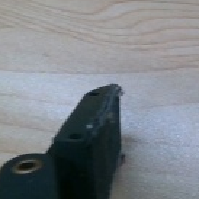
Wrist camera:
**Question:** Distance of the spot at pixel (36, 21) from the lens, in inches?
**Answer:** 5.7 inches

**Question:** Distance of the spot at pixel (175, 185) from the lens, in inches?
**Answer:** 3.9 inches

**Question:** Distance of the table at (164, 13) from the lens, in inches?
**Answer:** 5.4 inches

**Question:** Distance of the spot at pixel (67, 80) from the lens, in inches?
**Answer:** 5.0 inches

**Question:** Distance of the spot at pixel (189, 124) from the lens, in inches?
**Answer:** 4.3 inches

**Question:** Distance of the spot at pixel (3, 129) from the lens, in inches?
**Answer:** 4.8 inches

